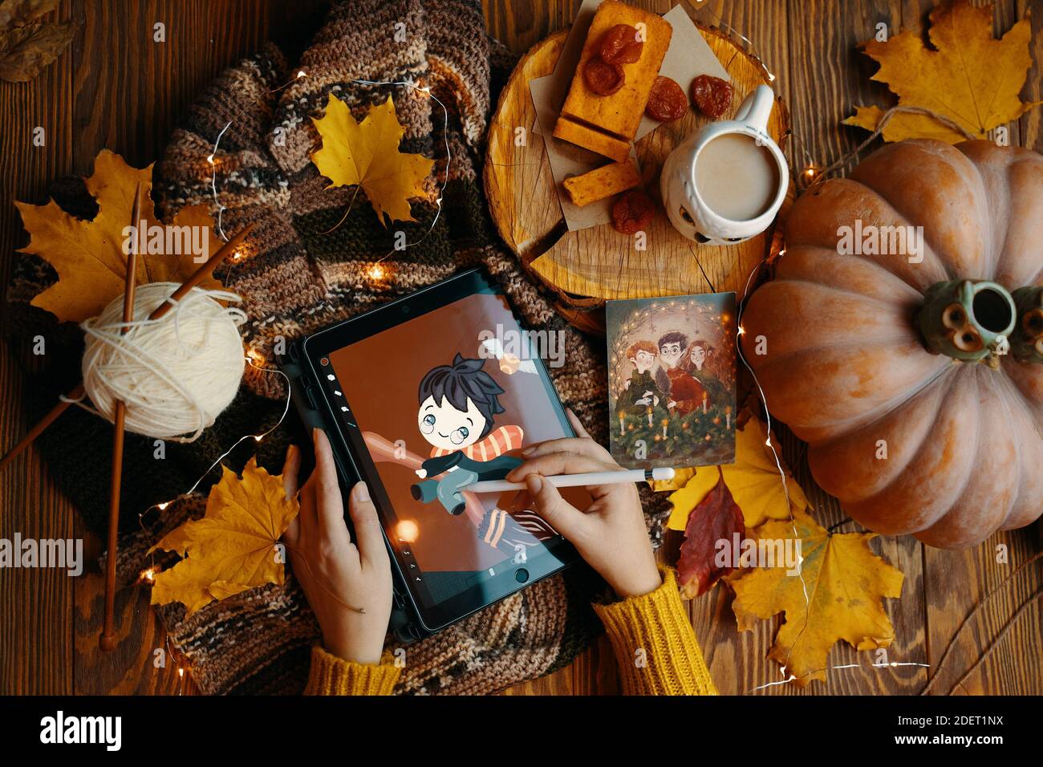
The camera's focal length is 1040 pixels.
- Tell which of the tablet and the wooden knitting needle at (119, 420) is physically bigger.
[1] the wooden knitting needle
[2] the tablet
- 1
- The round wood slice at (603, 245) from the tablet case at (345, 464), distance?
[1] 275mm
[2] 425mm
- 1
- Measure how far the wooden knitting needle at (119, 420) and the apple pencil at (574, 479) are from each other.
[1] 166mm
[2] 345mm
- 2
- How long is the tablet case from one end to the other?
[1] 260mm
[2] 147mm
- 1
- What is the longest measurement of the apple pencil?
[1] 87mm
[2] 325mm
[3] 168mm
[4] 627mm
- 3
